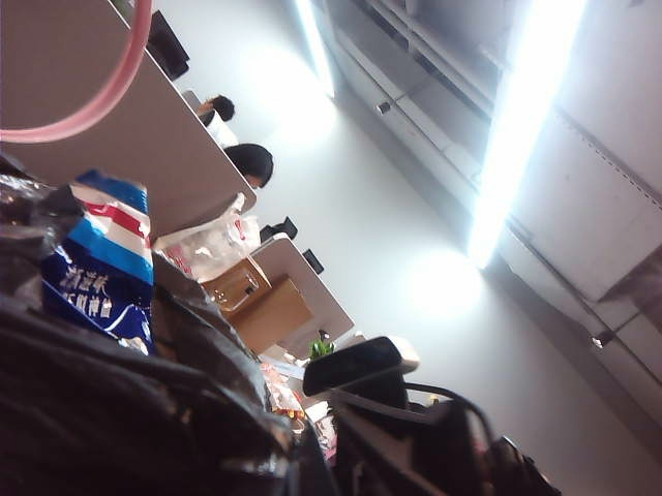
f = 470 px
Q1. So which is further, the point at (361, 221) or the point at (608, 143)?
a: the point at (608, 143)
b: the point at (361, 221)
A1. b: the point at (361, 221)

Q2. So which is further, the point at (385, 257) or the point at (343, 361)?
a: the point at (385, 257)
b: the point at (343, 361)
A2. a: the point at (385, 257)

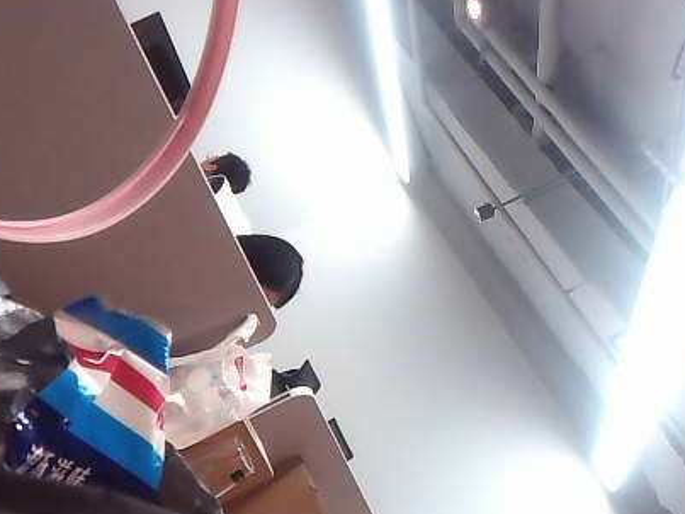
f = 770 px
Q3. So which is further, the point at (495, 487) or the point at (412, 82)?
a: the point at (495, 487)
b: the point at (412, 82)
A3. b: the point at (412, 82)

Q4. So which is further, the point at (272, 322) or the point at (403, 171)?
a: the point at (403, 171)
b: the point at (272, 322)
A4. a: the point at (403, 171)

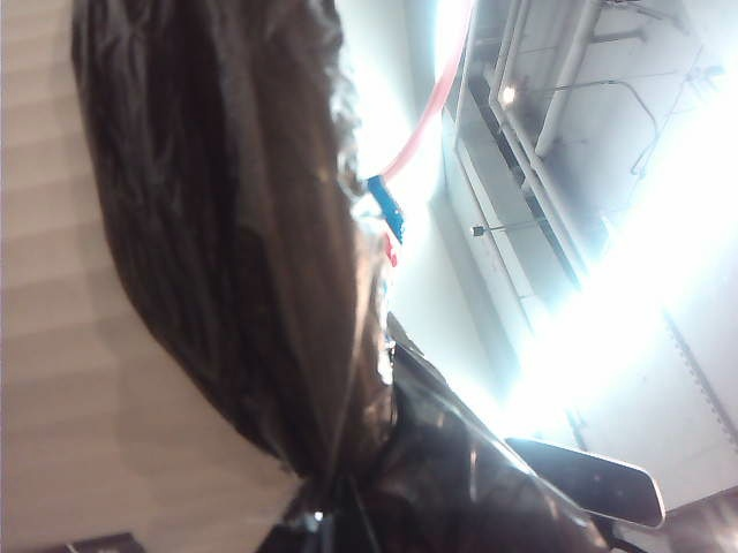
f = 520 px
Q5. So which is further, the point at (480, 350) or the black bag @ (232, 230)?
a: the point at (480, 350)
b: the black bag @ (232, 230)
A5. a: the point at (480, 350)

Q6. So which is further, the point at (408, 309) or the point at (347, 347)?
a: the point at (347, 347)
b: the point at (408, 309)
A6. b: the point at (408, 309)

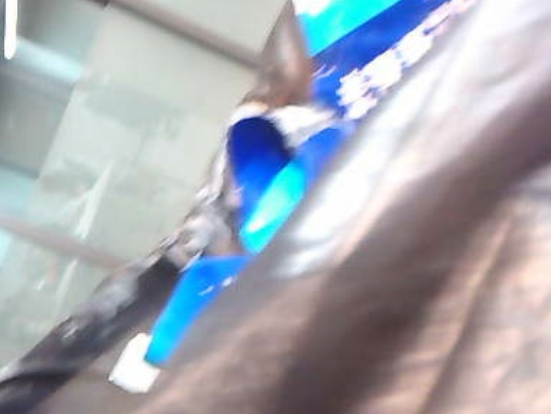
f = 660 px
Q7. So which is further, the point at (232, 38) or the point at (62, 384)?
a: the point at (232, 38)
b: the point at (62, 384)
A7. a: the point at (232, 38)

